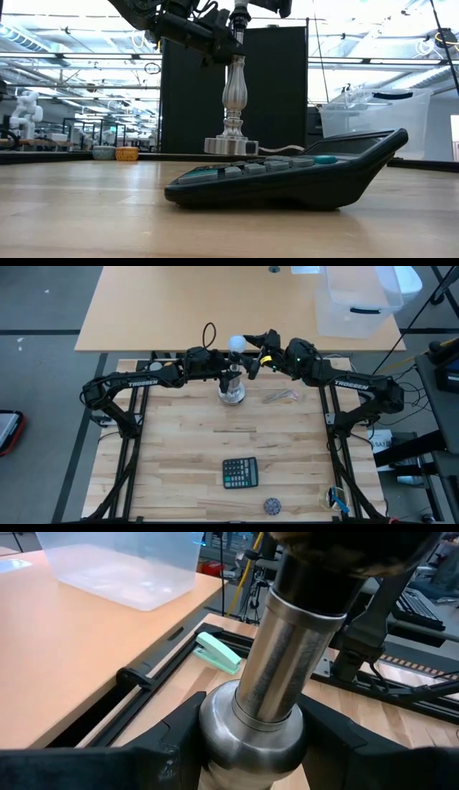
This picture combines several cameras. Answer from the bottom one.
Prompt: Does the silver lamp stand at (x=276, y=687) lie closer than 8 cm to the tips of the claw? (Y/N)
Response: Y

